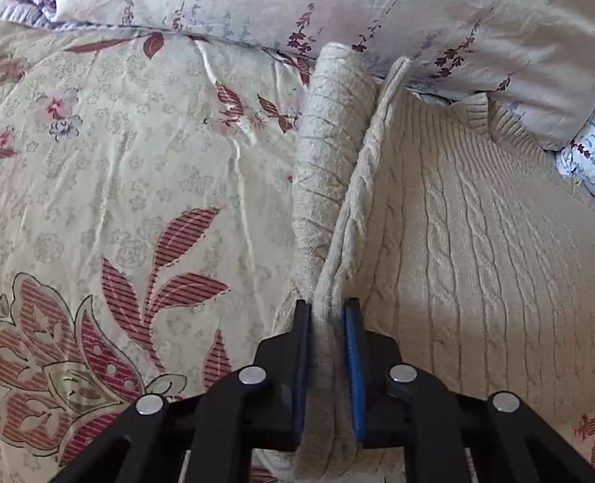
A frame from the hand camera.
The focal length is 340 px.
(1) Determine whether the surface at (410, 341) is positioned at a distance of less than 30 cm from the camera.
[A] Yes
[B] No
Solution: [A] Yes
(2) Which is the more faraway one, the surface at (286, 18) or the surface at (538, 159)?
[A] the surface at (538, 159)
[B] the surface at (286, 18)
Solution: [A] the surface at (538, 159)
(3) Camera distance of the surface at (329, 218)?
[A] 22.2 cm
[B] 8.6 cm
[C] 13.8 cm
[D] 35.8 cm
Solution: [C] 13.8 cm
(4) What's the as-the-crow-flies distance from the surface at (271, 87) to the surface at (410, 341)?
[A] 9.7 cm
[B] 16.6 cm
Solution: [B] 16.6 cm
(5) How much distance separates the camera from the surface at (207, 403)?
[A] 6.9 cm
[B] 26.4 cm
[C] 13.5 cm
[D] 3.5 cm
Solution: [A] 6.9 cm
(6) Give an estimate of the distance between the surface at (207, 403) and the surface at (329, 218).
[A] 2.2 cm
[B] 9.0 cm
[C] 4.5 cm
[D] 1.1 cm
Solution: [B] 9.0 cm
